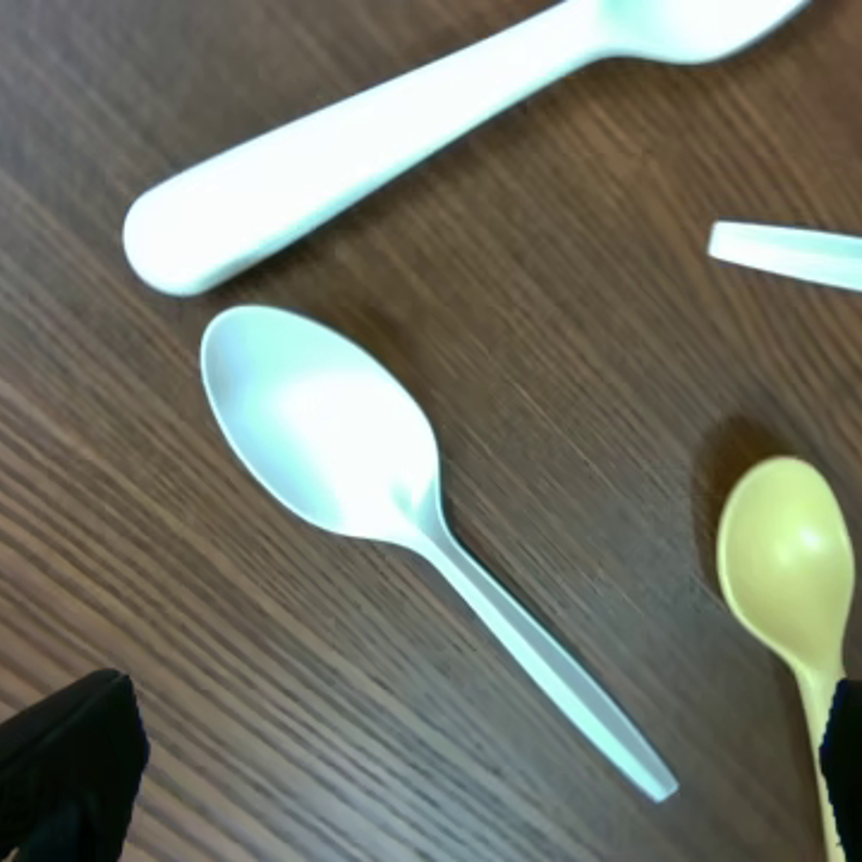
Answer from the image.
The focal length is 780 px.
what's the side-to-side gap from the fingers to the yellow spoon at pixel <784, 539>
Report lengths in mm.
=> Right 71 millimeters
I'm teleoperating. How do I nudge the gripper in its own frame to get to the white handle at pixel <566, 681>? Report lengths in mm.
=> Right 21 millimeters; down 69 millimeters; forward 81 millimeters
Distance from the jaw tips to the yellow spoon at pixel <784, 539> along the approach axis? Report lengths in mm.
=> 84 millimeters
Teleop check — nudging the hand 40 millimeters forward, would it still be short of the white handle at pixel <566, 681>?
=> Yes
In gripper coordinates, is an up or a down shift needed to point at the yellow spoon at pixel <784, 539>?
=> Down
